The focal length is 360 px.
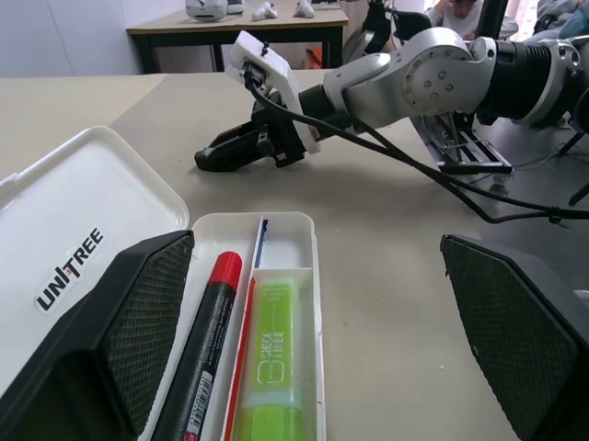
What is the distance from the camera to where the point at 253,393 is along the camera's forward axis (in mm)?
161

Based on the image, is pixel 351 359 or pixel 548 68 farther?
pixel 548 68

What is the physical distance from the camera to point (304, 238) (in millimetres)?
252

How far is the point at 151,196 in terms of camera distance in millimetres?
243

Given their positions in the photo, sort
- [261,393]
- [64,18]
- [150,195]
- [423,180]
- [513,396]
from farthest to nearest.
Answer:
1. [64,18]
2. [423,180]
3. [150,195]
4. [261,393]
5. [513,396]

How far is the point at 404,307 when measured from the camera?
0.205 metres

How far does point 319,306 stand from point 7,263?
5.75 inches

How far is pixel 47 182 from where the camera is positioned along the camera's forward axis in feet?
0.575

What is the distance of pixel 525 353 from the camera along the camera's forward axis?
0.218 ft

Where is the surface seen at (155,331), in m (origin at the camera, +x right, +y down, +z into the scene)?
(-0.029, 0.022, 0.074)

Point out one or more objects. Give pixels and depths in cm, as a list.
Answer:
- green marker (271, 372): 16.9 cm
- red marker (204, 353): 17.1 cm

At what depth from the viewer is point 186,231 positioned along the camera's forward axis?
0.334 ft

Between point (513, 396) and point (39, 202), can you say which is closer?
point (513, 396)

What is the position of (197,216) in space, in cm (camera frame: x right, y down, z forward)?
(-7.6, -0.4, 28.6)

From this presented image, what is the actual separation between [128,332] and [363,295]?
0.167 m

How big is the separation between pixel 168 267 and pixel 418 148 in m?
0.337

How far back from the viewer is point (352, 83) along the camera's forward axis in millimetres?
289
